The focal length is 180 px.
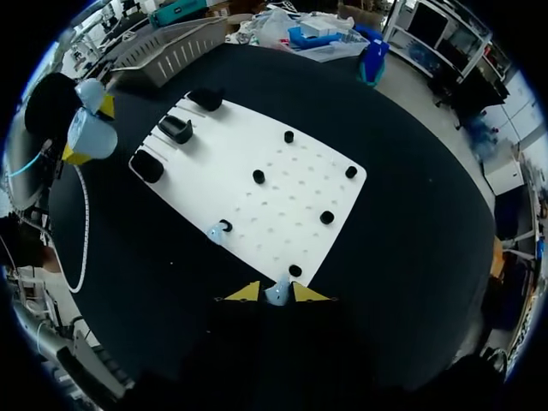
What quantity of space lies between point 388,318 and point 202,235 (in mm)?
242

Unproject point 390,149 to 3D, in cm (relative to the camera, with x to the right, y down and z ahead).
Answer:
(16.0, -9.3, 20.7)

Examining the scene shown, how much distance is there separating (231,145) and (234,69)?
0.628 feet

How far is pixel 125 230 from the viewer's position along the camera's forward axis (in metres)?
0.187

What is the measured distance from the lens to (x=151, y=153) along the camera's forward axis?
7.93 inches

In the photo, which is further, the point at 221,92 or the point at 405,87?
the point at 405,87

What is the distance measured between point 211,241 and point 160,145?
0.523 feet

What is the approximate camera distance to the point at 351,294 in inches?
6.74

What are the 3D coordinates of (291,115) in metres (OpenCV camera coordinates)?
(0.018, -0.134, 0.216)

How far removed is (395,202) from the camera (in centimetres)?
19.1

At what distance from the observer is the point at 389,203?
19.1 centimetres

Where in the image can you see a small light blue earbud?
[276, 297]

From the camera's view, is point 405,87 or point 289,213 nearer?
point 289,213

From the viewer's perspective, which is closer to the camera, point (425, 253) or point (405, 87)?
point (425, 253)

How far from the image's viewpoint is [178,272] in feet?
0.582

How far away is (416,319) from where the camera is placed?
0.159m

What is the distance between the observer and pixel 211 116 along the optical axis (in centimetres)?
20.9

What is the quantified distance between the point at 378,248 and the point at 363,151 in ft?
0.402
